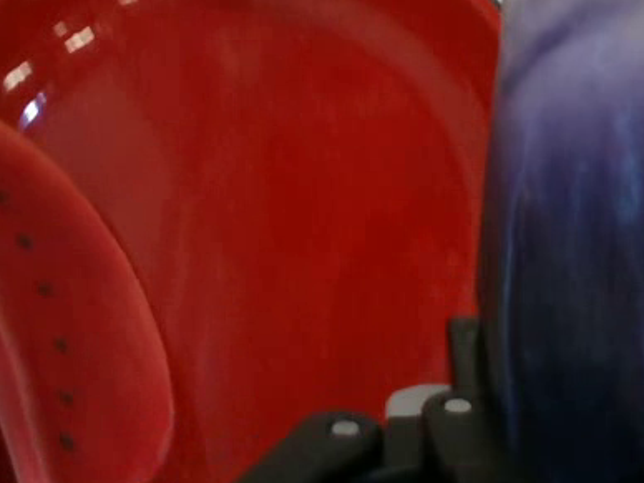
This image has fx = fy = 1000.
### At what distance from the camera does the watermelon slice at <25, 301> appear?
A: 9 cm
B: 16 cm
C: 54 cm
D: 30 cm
D

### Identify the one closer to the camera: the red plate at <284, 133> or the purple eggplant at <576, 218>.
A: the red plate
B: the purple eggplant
B

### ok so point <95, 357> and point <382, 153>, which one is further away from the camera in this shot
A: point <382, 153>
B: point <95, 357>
A

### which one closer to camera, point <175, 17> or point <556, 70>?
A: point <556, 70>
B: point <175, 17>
A

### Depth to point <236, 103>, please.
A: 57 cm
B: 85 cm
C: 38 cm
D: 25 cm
C

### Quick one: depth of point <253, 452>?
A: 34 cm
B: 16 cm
A

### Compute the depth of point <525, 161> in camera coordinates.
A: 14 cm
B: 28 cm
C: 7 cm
A

